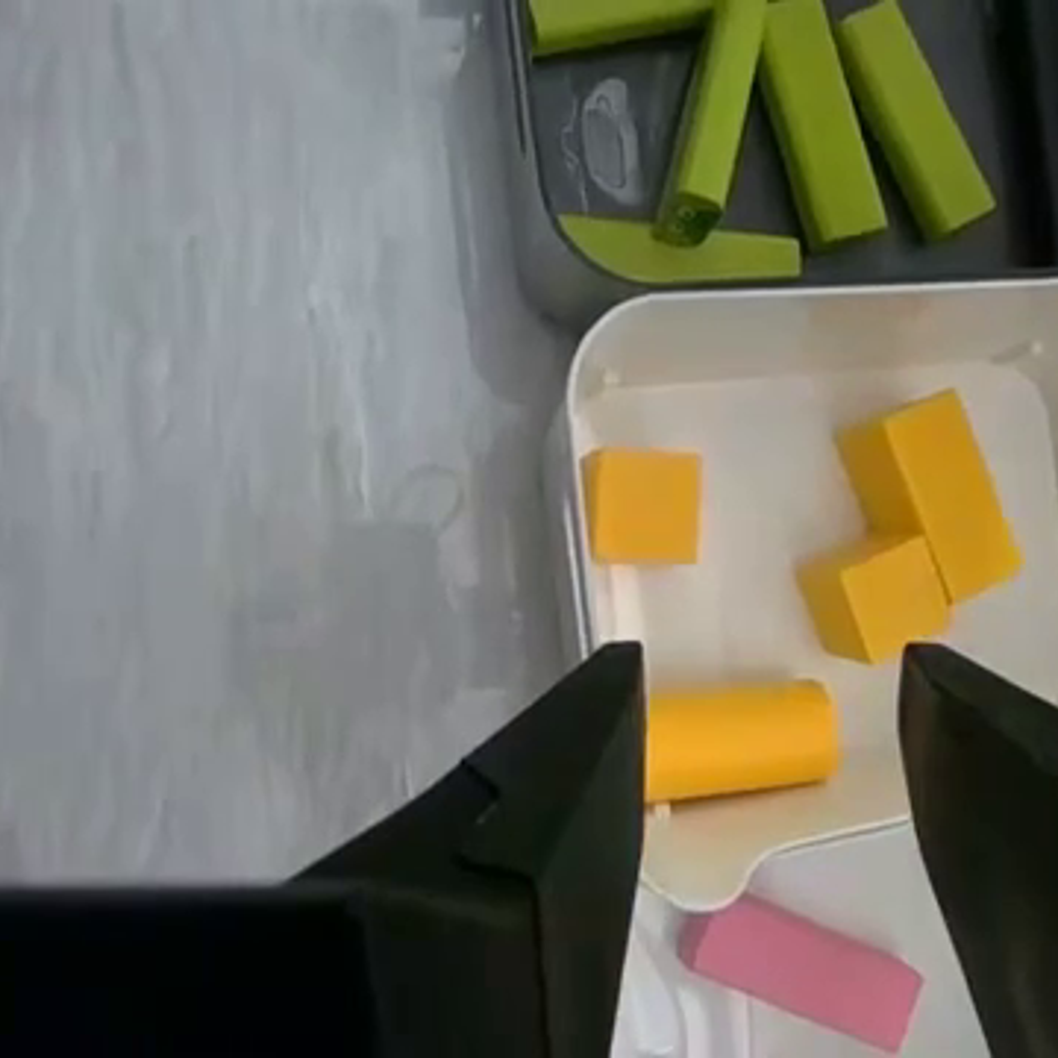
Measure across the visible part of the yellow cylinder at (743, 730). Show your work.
Physical size ~ 3.1 cm
Opposite edges: (743, 683), (743, 794)
Size in pixels = 794 - 683 = 111 px
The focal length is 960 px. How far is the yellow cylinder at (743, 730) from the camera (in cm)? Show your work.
Depth = focal length * physical size / size in pixels = 960 * 3.1 / 111 = 26.8 cm
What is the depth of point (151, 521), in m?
0.260
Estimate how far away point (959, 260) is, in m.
0.329
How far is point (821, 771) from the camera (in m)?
0.280
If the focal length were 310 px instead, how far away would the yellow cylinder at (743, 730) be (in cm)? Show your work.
Depth = focal length * physical size / size in pixels = 310 * 3.1 / 111 = 8.7 cm
